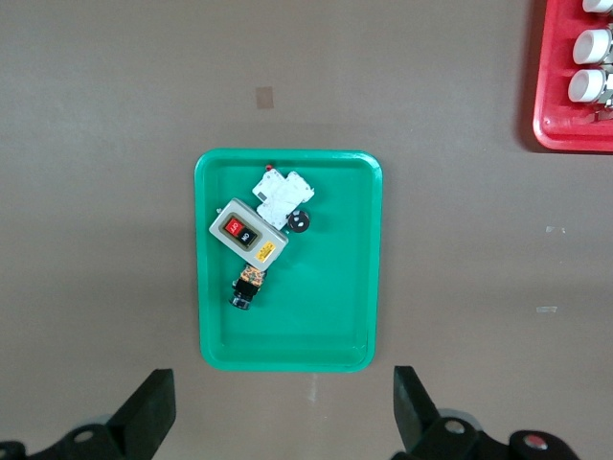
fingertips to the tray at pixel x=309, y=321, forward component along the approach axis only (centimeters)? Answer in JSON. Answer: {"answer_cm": 41.0}
